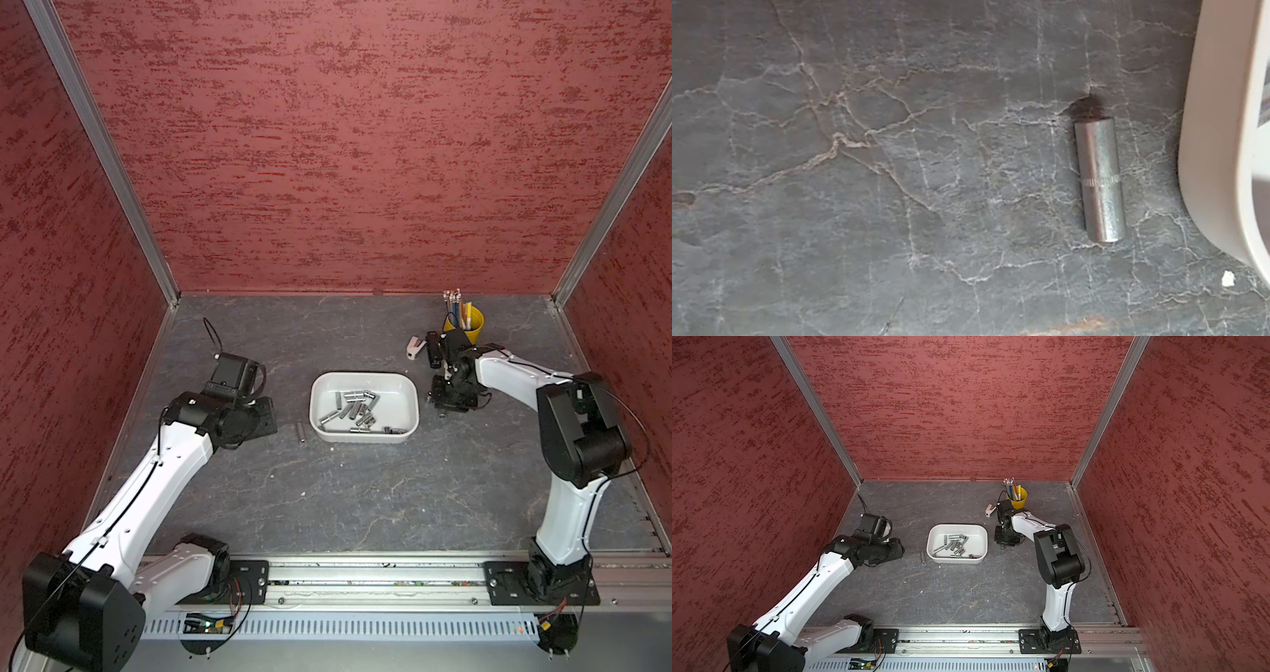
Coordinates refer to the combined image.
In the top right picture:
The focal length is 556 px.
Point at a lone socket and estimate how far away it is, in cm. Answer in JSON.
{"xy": [1098, 181], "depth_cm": 22.8}
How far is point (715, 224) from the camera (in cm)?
20.8
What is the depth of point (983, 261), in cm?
23.1
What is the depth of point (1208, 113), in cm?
21.3
